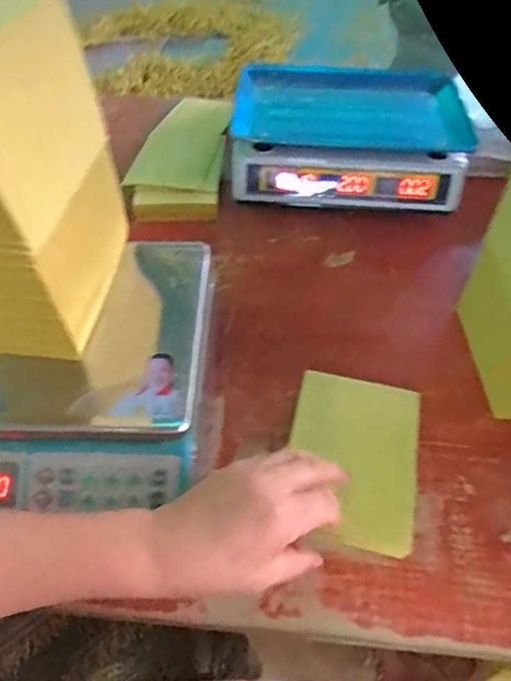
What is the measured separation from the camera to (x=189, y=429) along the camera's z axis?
1.266 ft

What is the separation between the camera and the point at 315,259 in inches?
25.65

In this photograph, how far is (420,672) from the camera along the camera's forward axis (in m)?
0.796

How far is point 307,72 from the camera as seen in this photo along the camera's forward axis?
2.514ft

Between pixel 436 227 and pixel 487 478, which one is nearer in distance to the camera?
pixel 487 478

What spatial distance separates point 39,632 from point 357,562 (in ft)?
2.246

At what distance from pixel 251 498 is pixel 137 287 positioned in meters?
0.279

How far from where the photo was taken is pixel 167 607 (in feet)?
1.278

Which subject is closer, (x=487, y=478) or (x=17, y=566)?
(x=17, y=566)

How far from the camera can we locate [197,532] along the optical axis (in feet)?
0.996

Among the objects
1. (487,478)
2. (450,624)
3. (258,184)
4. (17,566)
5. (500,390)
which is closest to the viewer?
(17,566)

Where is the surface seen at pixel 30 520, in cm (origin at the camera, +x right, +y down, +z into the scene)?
(-13.9, 11.1, 30.2)

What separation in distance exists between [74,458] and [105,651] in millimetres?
601

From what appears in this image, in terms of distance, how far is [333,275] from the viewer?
62.9 centimetres

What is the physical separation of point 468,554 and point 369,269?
13.93 inches

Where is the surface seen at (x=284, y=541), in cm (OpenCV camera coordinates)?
(1.8, 12.7, 31.2)

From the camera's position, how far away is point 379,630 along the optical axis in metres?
0.382

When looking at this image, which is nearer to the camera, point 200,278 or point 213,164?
point 200,278

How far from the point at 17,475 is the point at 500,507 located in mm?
414

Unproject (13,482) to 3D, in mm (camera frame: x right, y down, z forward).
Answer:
(-192, 112, 389)

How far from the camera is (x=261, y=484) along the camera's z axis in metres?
0.323

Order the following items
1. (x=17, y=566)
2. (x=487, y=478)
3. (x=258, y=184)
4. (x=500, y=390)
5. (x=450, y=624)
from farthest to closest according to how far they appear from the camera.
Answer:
(x=258, y=184), (x=500, y=390), (x=487, y=478), (x=450, y=624), (x=17, y=566)

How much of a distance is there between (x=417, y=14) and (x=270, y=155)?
2.143 m
